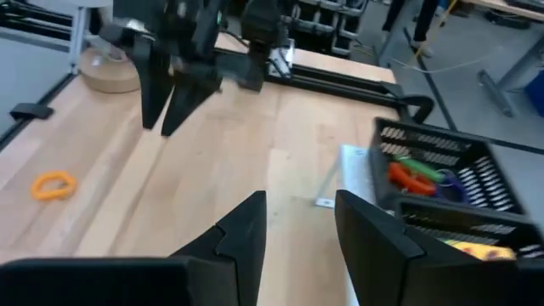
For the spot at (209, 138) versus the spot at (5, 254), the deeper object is the spot at (209, 138).
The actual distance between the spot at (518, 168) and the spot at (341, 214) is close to 269.8 cm.
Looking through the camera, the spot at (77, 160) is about 44.8 cm away.
